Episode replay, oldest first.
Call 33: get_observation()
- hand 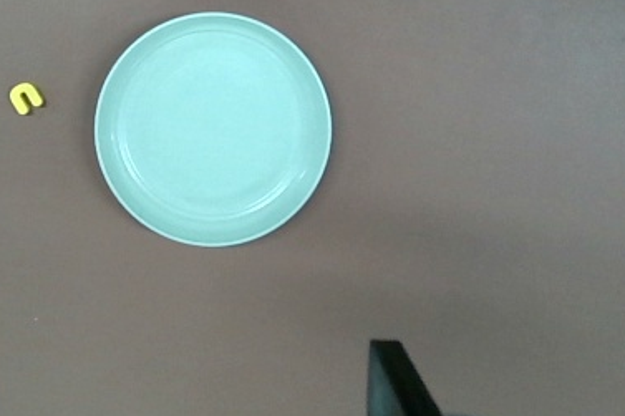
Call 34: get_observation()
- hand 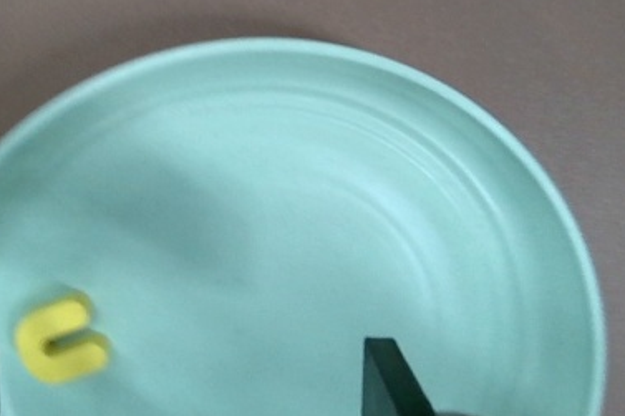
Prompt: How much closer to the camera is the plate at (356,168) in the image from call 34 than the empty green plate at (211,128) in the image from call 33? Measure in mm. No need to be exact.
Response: 368 millimetres

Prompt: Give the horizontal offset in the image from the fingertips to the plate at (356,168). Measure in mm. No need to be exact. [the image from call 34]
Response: right 50 millimetres

